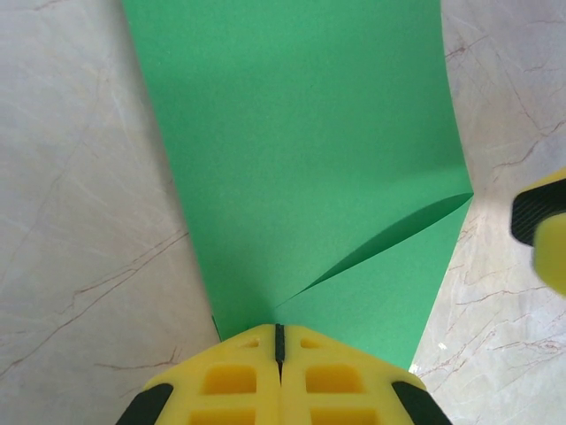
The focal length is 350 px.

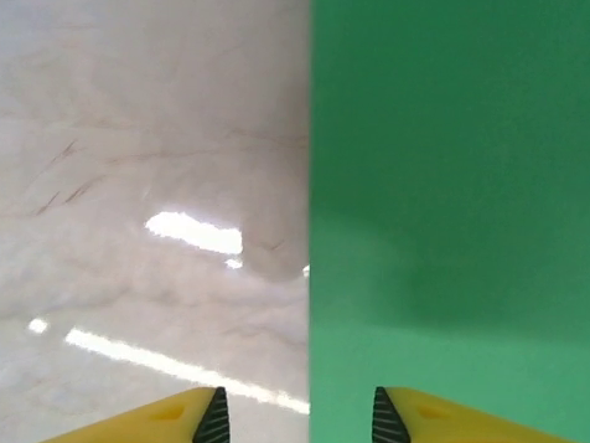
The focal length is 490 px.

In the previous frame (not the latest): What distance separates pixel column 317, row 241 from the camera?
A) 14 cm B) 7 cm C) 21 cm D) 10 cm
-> D) 10 cm
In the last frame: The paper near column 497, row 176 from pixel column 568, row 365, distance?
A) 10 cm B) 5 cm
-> B) 5 cm
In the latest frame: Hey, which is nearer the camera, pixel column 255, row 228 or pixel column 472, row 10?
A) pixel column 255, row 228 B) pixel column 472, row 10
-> B) pixel column 472, row 10
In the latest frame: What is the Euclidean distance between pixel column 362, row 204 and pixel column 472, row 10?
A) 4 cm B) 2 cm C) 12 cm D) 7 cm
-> A) 4 cm
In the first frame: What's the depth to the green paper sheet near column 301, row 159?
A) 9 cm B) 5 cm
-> A) 9 cm
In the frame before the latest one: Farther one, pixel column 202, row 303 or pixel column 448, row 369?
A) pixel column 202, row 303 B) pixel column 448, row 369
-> B) pixel column 448, row 369
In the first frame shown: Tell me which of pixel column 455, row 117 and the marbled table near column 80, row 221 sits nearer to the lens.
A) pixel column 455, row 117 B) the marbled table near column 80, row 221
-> B) the marbled table near column 80, row 221
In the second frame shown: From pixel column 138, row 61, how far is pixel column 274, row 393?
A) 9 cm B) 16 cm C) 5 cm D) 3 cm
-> A) 9 cm
